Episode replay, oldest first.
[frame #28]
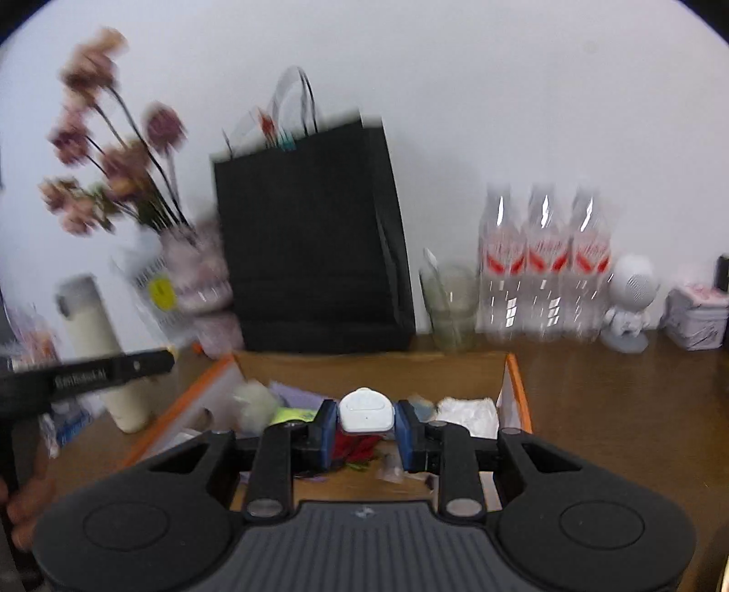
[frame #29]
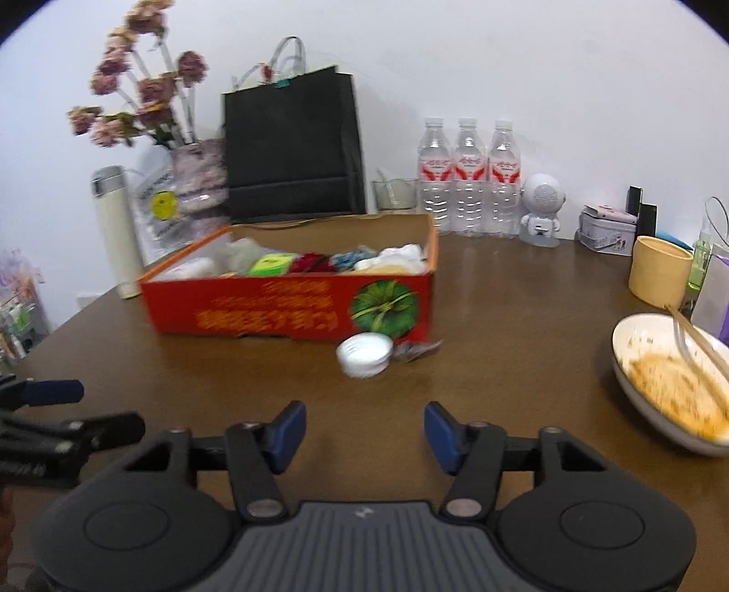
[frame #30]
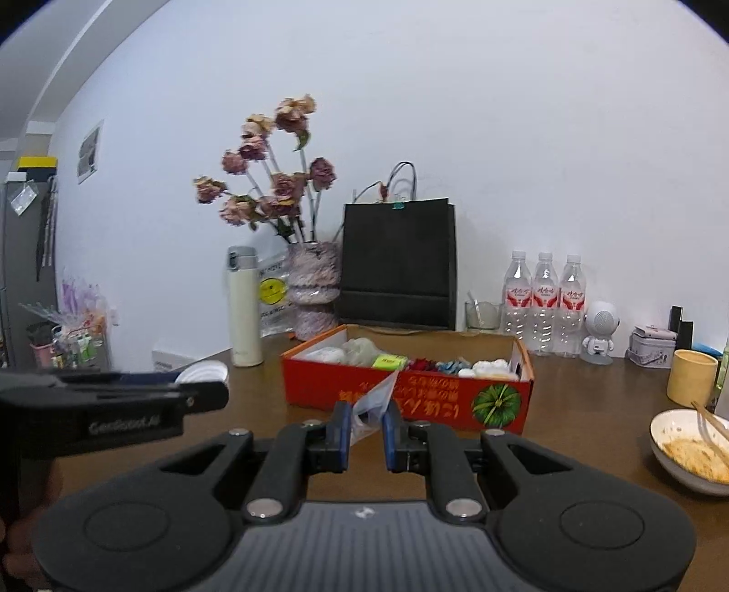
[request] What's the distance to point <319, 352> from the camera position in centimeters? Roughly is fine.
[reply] 48
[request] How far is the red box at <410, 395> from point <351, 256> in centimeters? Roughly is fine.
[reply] 43
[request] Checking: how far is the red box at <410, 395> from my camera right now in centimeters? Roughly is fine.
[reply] 40
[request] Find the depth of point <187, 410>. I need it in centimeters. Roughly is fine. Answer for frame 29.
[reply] 25
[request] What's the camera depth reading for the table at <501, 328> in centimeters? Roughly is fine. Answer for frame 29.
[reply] 32
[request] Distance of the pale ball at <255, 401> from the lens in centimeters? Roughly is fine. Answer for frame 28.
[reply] 34
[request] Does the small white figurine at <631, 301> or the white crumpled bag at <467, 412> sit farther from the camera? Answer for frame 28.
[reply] small white figurine
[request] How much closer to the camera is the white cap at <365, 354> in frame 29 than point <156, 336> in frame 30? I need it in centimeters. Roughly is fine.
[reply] 100
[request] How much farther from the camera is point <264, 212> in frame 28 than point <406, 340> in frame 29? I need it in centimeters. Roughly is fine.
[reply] 13
